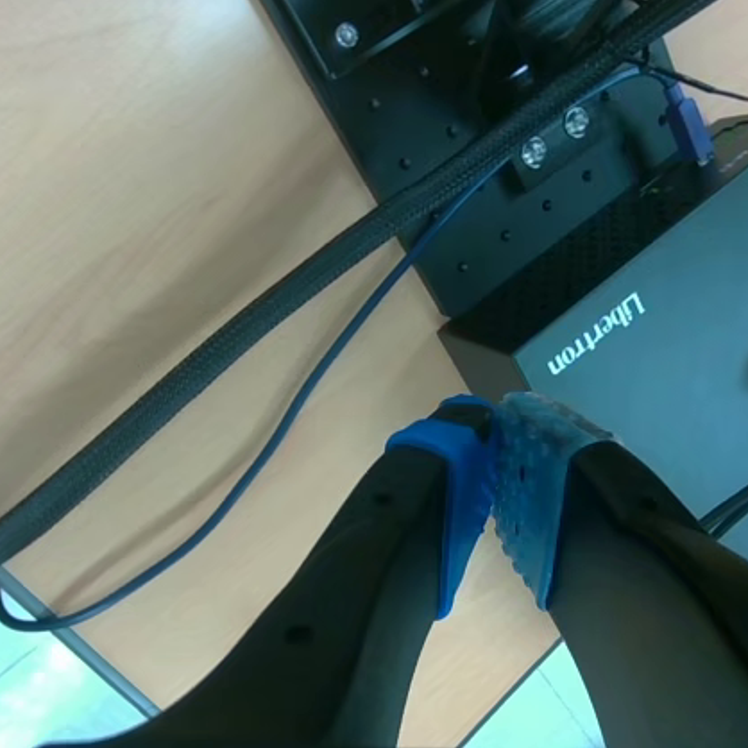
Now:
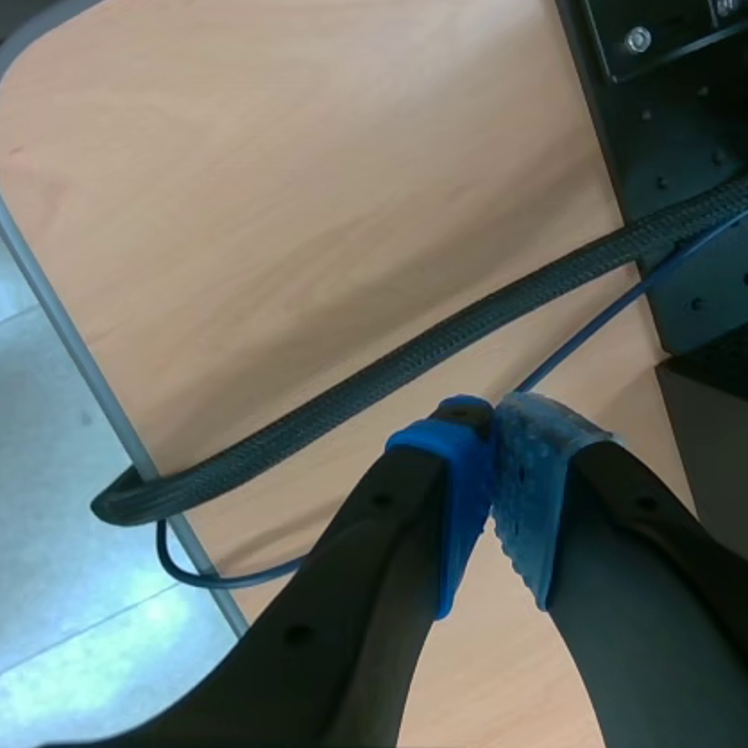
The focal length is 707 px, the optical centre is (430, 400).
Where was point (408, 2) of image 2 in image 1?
[112, 30]
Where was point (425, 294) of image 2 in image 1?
[198, 308]
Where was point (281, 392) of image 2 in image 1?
[76, 430]
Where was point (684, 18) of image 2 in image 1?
[388, 8]
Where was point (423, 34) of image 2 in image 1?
[135, 59]
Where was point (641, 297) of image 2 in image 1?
[410, 269]
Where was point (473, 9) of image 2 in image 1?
[181, 27]
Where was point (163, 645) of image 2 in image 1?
[74, 681]
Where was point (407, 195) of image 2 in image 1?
[157, 218]
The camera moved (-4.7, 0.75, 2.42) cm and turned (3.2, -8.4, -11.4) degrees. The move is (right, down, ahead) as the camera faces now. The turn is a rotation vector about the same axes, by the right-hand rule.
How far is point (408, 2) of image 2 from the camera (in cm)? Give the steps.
Match in image 1: (112, 30)
Lens distortion: small
With the camera's turn undone = (112, 30) rotated by (-3.2, 8.4, 11.4) degrees = (304, 53)
Parallax in x = 304 - 408 = -104 px
Pixels from centre = 304 - 430 = -126 px
Depth = (focal length * move right - pixels from centre * move ahead) / parallax = (707 * (-4.7) - (-126) * 2.42) / (-104) = (-3322.9 - (-304.92)) / (-104) = -3017.98 / (-104) = 29.0 cm
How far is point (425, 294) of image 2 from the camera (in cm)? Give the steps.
Match in image 1: (198, 308)
Lens distortion: small
With the camera's turn undone = (198, 308) rotated by (-3.2, 8.4, 11.4) degrees = (327, 318)
Parallax in x = 327 - 425 = -98 px
Pixels from centre = 327 - 430 = -103 px
Depth = (focal length * move right - pixels from centre * move ahead) / parallax = (707 * (-4.7) - (-103) * 2.42) / (-98) = (-3322.9 - (-249.26)) / (-98) = -3073.64 / (-98) = 31.4 cm
